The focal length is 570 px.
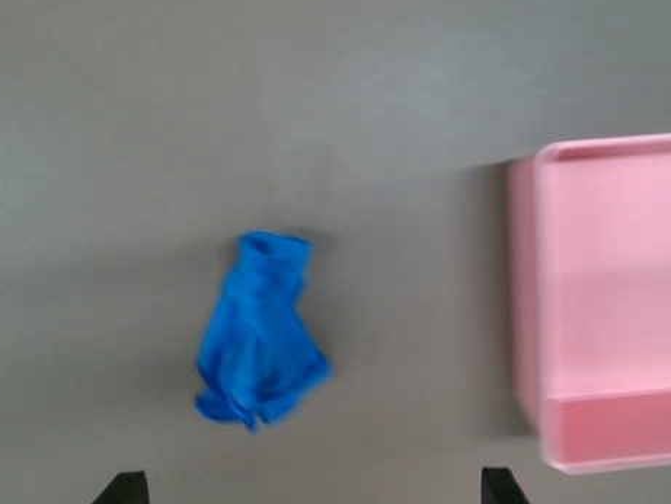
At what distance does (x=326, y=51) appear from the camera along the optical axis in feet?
1.512

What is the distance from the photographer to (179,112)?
1.544 ft

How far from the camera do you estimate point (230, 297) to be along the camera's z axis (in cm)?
46.7

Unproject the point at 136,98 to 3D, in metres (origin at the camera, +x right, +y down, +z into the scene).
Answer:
(-0.163, -0.125, 0.469)

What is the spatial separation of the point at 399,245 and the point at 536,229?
125 millimetres

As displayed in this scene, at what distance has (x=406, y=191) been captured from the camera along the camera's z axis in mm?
478

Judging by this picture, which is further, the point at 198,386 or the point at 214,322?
the point at 198,386

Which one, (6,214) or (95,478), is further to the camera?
(95,478)

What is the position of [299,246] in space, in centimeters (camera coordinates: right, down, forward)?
(-3.0, -0.4, 46.5)

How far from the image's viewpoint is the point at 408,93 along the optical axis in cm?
46.5

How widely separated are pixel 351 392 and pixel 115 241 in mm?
246

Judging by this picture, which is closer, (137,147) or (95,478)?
(137,147)

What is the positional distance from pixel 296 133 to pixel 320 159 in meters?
0.029

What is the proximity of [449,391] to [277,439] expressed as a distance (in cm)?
16.4

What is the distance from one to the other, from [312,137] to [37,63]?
229 mm

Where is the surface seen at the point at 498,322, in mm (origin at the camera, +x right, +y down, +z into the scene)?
(145, 63, 494)

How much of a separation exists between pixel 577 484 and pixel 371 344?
0.792ft

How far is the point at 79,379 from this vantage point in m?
0.509

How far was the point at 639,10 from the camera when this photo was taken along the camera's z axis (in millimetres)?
452

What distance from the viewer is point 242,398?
45.0 cm

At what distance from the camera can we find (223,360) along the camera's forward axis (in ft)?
1.555
